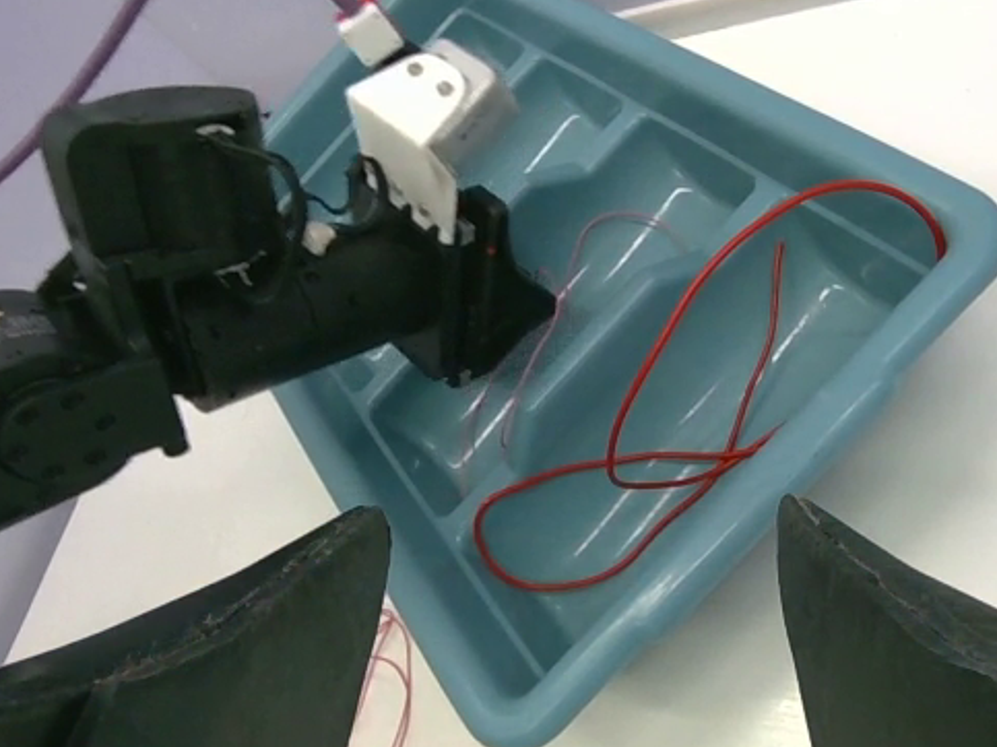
(1) How far are you from the teal plastic compartment tray located at (634, 126)? Measure from the fingertips.
Solution: Looks like 390 mm.
